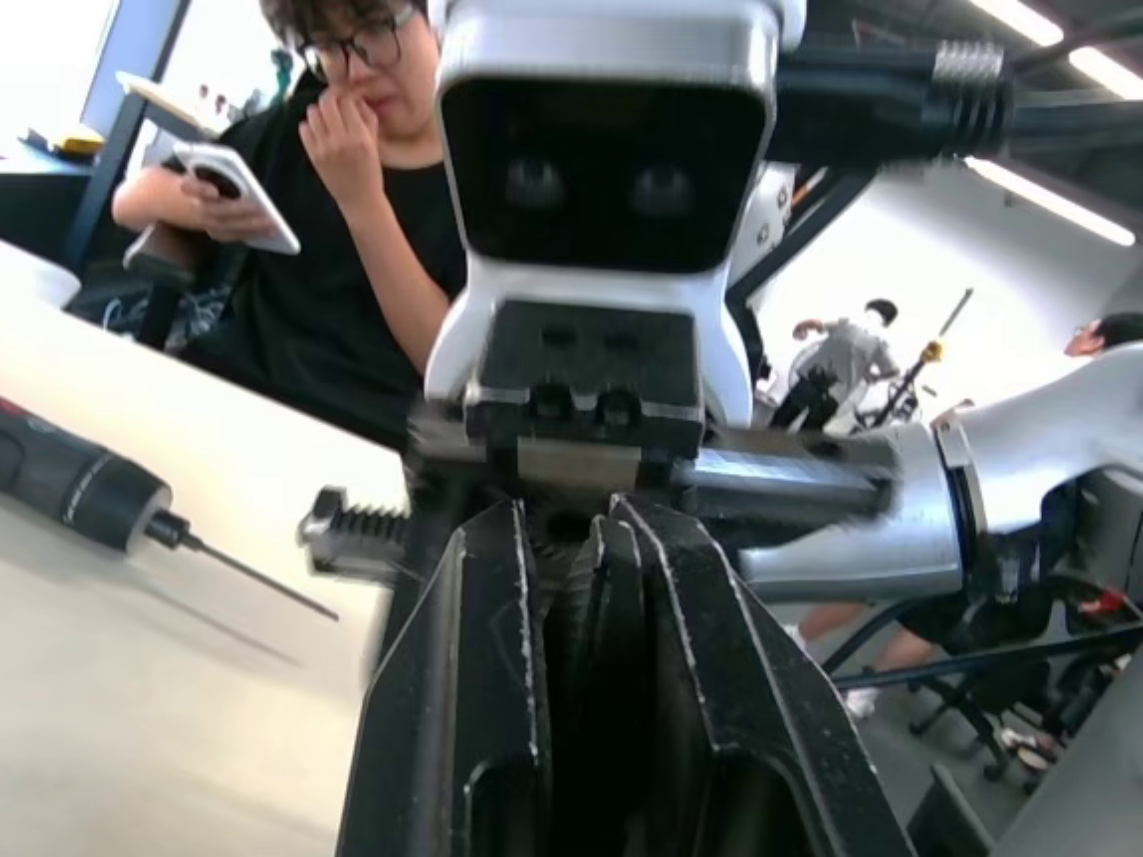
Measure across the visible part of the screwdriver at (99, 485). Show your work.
True size ≈ 3.6 cm
Endpoints: (77, 531), (115, 454)
Apparent size = √((115 - 77)² + (531 - 454)²) = 86 px
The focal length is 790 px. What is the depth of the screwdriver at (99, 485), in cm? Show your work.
Distance from the camera = focal length × true size / apparent size = 790 × 3.6 / 86 = 33.1 cm
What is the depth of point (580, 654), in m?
0.069
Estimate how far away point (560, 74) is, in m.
0.093
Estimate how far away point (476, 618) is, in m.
0.065
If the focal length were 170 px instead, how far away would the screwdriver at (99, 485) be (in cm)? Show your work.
Distance from the camera = focal length × true size / apparent size = 170 × 3.6 / 86 = 7.1 cm
